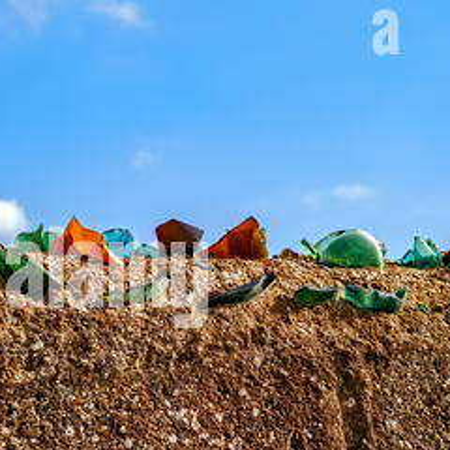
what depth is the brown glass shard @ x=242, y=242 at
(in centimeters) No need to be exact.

About 104 centimeters.

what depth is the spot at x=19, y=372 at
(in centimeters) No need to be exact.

About 87 centimeters.

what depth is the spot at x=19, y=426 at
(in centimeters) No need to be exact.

About 85 centimeters.

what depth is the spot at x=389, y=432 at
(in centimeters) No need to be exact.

About 95 centimeters.

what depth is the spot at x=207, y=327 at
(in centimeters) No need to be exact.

About 93 centimeters.

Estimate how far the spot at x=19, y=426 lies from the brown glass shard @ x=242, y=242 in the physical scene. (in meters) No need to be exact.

Roughly 0.29 meters in a straight line.

